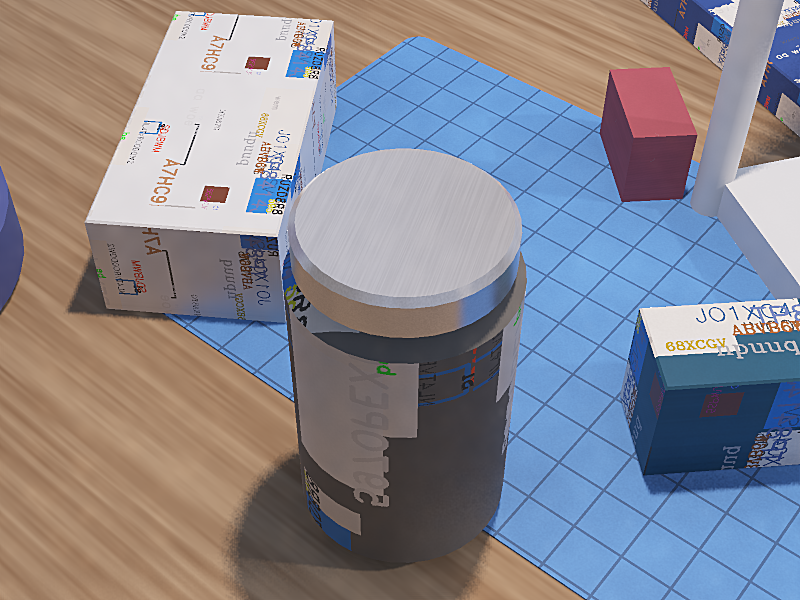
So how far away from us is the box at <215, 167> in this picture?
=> About 44.3cm.
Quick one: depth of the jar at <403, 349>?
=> About 30.1cm.
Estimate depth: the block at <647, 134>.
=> About 47.8cm.
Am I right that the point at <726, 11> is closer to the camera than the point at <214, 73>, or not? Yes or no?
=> No.
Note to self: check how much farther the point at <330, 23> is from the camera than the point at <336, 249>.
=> About 21.0cm.
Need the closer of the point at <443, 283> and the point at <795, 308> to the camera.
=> The point at <443, 283>.
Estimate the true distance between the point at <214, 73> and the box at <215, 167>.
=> About 6.1cm.
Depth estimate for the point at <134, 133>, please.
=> About 45.8cm.
